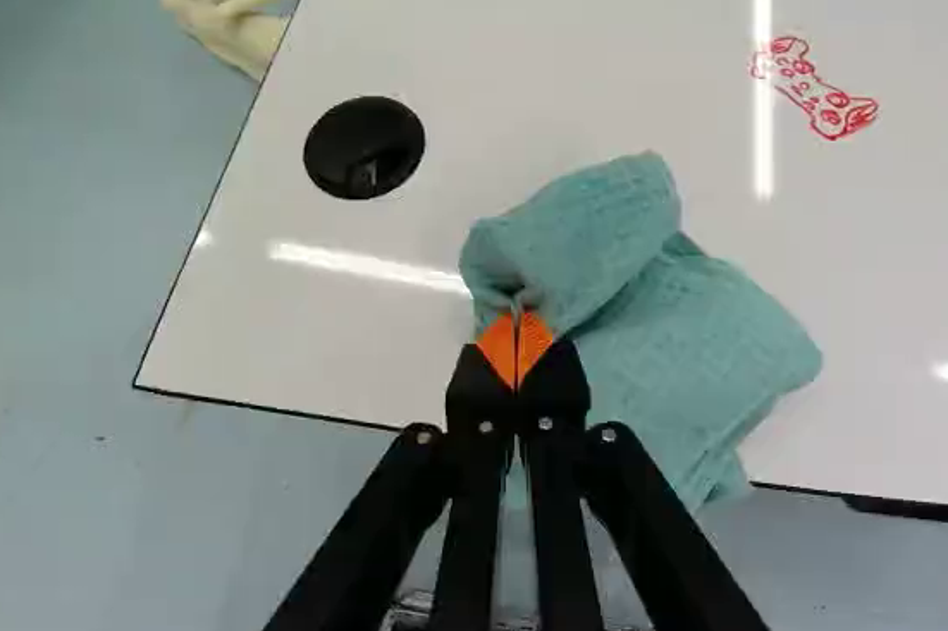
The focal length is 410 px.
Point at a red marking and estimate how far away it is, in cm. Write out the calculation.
Location: (847, 114)
Endpoints: (766, 48), (859, 129)
Size in the image = sqrt((859 - 766)**2 + (129 - 48)**2) = 123 px
Real size ~ 9.5 cm
Depth = focal length * real size / size in the image = 410 * 9.5 / 123 = 31.7 cm
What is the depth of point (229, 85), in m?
1.253
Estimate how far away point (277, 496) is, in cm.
87.4
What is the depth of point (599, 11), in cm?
34.3
